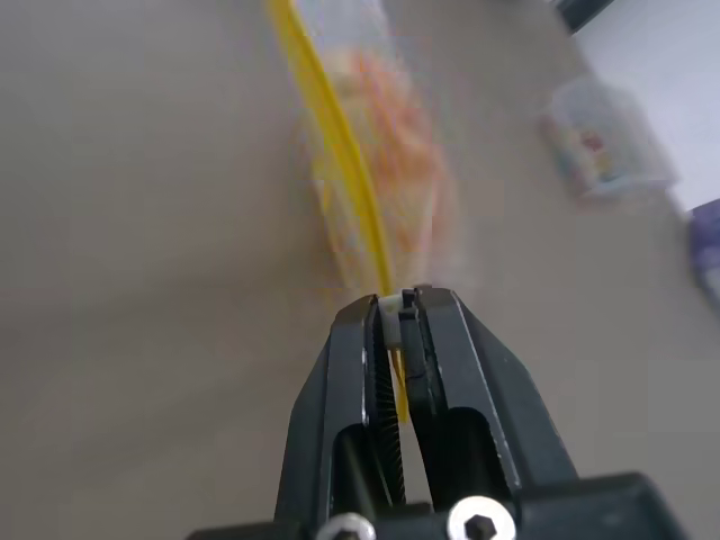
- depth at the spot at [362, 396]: 0.068 m
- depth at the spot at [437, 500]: 0.068 m
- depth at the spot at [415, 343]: 0.076 m
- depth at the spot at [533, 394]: 0.065 m
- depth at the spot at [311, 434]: 0.065 m
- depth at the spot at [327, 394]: 0.069 m
